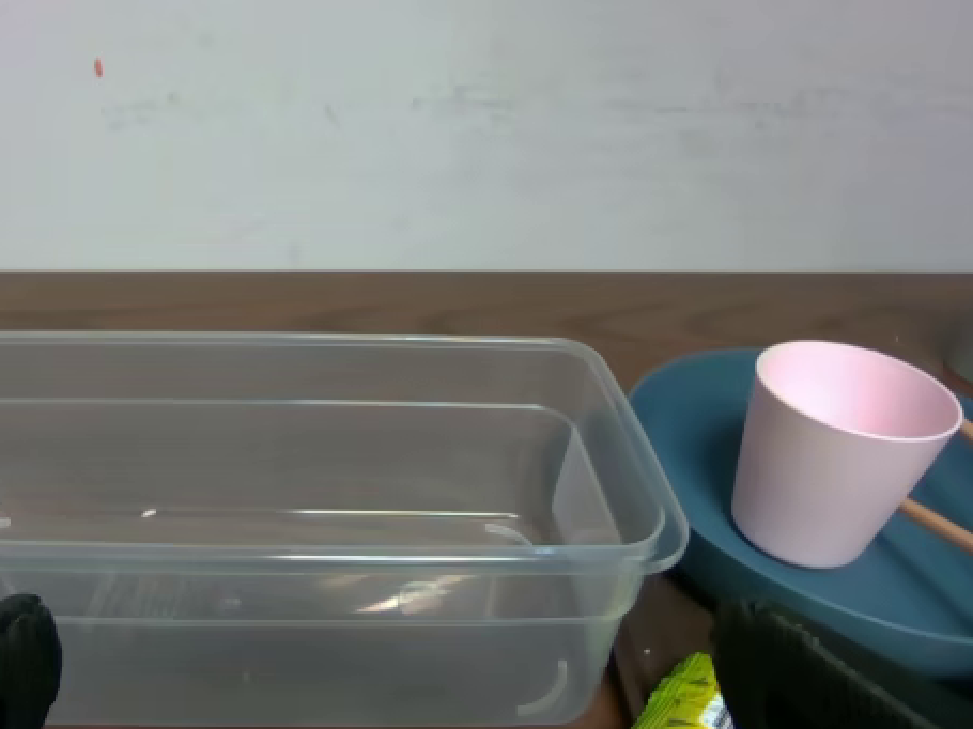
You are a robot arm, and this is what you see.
Question: If an object sitting exactly at the photo's centre swapped places with the pink cup at <813, 488>, which way would the pink cup at <813, 488> move, left or right?
Answer: left

Question: Cutting the print down the middle and keeping only the right piece, would you still have most of the pink cup at <813, 488>?
Answer: yes

